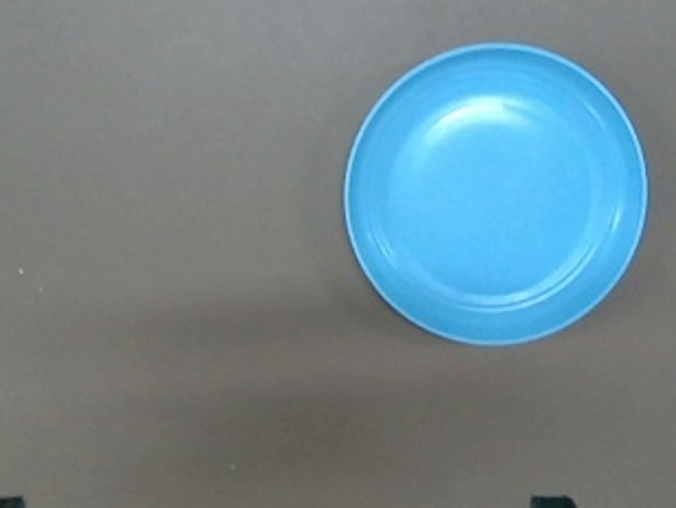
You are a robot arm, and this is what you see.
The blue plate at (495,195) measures 0.195 m across.
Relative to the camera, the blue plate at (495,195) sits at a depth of 0.569 m.
